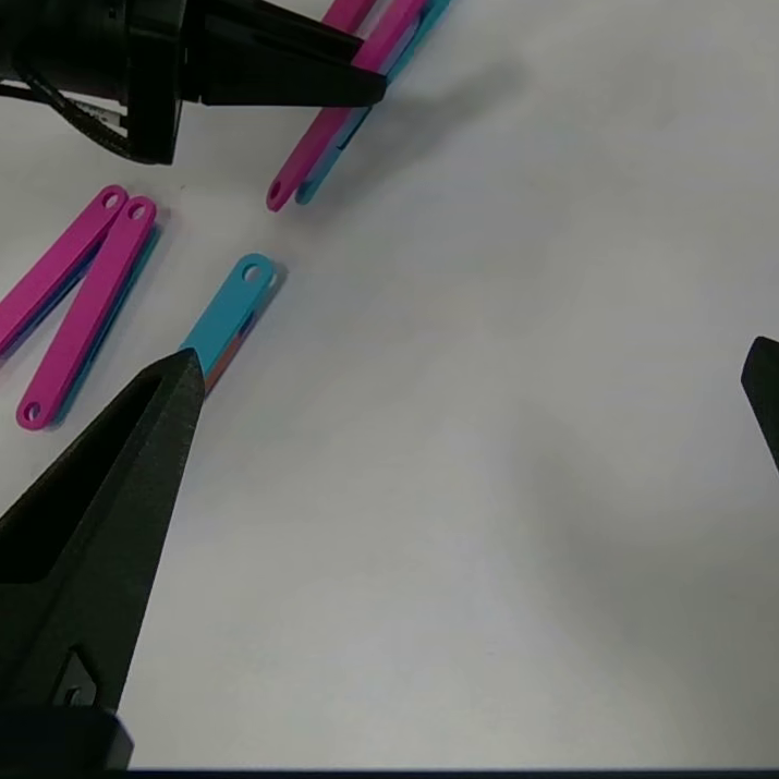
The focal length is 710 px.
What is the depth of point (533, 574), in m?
0.27
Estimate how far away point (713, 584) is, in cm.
24.9
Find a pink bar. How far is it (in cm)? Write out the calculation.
Pixel: (111, 268)
Edges: (28, 428), (147, 199)
Size in the image = sqrt((147 - 28)^2 + (428 - 199)^2) = 258 px
Physical size ≈ 12.8 cm
Distance = focal length * physical size / size in the image = 710 * 12.8 / 258 = 35.2 cm
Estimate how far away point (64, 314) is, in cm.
36.7
